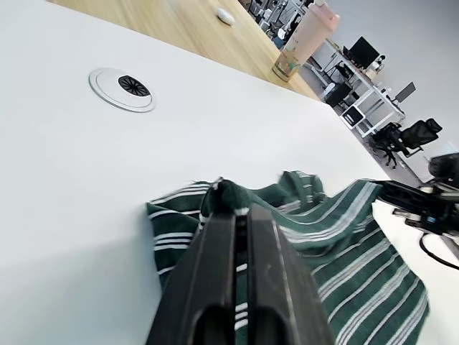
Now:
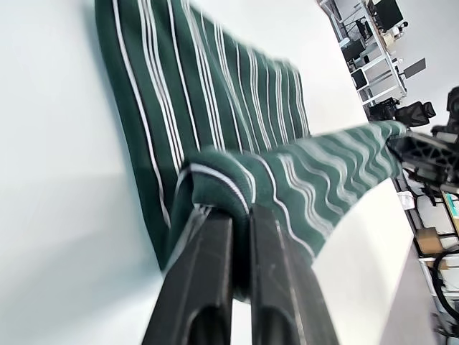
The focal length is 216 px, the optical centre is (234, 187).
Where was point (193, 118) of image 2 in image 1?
out of view
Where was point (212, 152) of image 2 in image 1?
moved
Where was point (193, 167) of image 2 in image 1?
moved
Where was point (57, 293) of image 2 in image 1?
out of view
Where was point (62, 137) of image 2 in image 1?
out of view
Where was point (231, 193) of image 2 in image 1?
moved
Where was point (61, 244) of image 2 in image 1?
out of view
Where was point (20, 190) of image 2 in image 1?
out of view
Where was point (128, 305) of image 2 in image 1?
out of view
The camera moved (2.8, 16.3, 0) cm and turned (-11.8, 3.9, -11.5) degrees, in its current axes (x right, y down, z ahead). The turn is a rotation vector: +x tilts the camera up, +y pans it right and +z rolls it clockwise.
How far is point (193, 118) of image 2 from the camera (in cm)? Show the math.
Same point in image 1: out of view, so can't triangulate
Estimated depth ≈ 16.2 cm
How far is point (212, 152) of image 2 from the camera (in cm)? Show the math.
Same point in image 1: it moved, so can't triangulate
Estimated depth ≈ 9.2 cm
